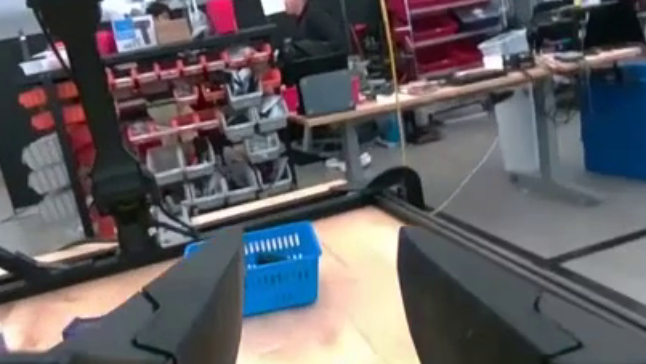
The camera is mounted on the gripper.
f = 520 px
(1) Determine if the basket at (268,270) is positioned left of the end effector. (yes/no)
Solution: Yes
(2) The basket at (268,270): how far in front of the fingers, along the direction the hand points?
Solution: 36.0 centimetres
